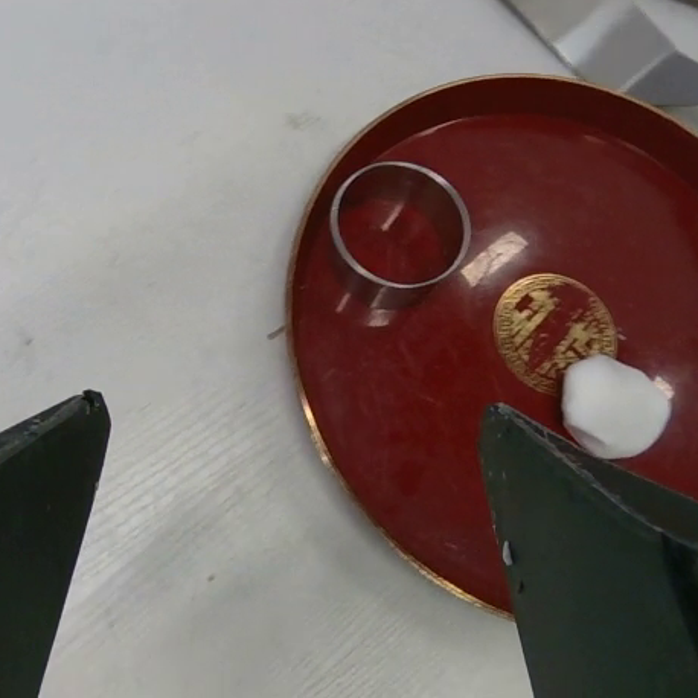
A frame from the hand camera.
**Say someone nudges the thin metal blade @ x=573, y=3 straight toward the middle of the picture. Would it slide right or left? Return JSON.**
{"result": "left"}

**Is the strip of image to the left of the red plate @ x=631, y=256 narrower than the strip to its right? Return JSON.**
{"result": "no"}

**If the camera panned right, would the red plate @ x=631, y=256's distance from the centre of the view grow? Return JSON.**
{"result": "no"}

